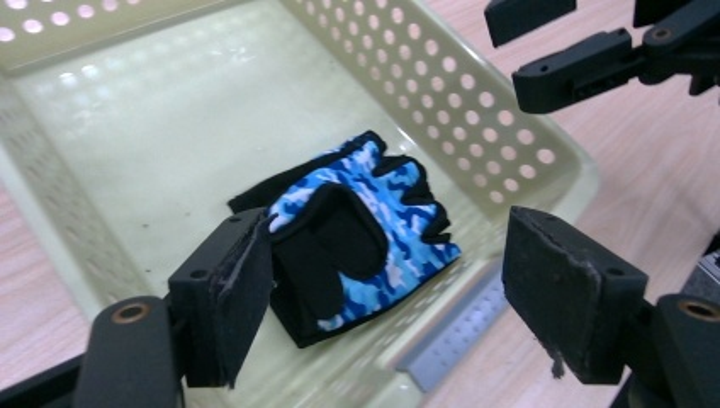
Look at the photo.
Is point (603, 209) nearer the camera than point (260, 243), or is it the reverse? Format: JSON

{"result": "point (260, 243)"}

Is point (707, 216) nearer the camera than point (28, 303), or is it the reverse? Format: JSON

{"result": "point (28, 303)"}

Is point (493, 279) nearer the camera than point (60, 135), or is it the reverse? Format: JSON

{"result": "point (493, 279)"}

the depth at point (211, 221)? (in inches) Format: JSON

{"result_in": 8.4}

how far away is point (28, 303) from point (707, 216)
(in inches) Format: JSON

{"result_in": 18.3}

